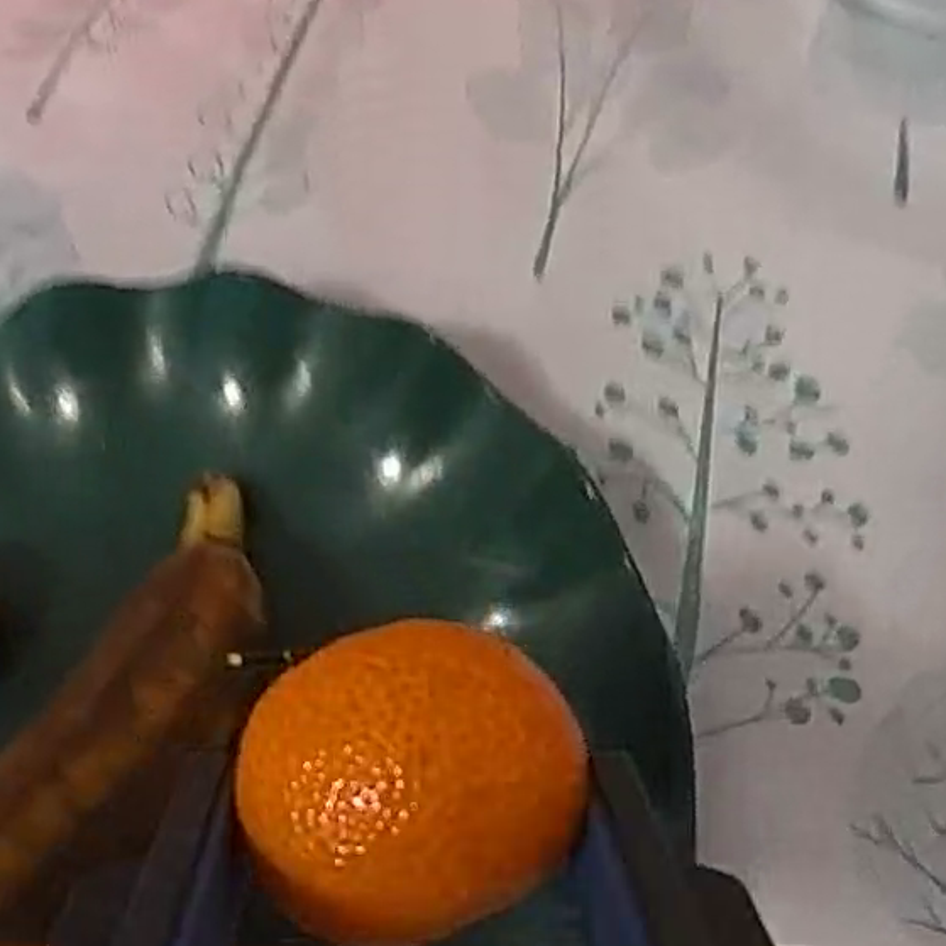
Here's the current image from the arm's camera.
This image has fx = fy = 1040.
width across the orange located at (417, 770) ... 37mm.
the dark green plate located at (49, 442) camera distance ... 239mm.
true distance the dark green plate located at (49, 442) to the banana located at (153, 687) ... 87mm.
